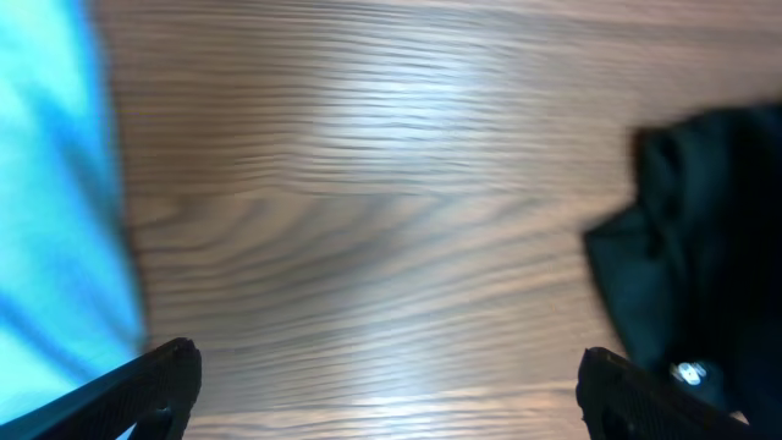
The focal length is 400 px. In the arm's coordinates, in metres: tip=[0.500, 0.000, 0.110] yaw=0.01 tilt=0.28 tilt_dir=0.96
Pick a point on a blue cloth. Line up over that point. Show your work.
Blue cloth: pixel (71, 322)
Going straight down, the gripper lands at: (353, 236)
Error right in the image ≈ -0.130 m
Error up in the image ≈ -0.033 m
Image right, in the arm's axes = (cos(yaw), sin(yaw)) = (cos(0.01), sin(0.01)) = (1.000, 0.010)
Image up, in the arm's axes = (-sin(yaw), cos(yaw)) = (-0.010, 1.000)
Move = error right × image right + error up × image up = -0.130 × (1.000, 0.010) + (-0.033) × (-0.010, 1.000) = (-0.130, -0.034) m
Goal = tip + move = (0.500, 0.000) + (-0.130, -0.034) = (0.370, -0.034) m
Distance to move = √((-0.130)² + (-0.034)²) = 0.134 m
Lined up already (within 0.02 m)? 0.134 ≥ 0.02, so no
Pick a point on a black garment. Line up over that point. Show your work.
Black garment: pixel (686, 254)
Going straight down, the gripper lands at: (353, 236)
Error right in the image ≈ 0.185 m
Error up in the image ≈ -0.013 m
Image right, in the arm's axes = (cos(yaw), sin(yaw)) = (cos(0.01), sin(0.01)) = (1.000, 0.010)
Image up, in the arm's axes = (-sin(yaw), cos(yaw)) = (-0.010, 1.000)
Move = error right × image right + error up × image up = 0.185 × (1.000, 0.010) + (-0.013) × (-0.010, 1.000) = (0.185, -0.011) m
Goal = tip + move = (0.500, 0.000) + (0.185, -0.011) = (0.685, -0.011) m
Distance to move = √(0.185² + (-0.011)²) = 0.185 m
Lined up already (within 0.02 m)? 0.185 ≥ 0.02, so no
